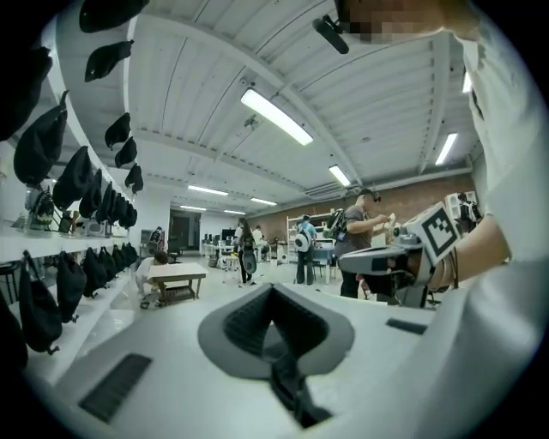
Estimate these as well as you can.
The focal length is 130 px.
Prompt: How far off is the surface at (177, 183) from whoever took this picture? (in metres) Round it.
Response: 3.4m

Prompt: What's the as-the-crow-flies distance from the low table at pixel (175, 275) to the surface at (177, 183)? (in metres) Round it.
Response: 3.5m

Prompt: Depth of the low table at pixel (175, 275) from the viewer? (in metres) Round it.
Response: 1.1m

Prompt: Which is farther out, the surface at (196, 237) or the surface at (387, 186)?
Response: the surface at (196, 237)

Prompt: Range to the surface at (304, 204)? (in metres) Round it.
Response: 4.6m

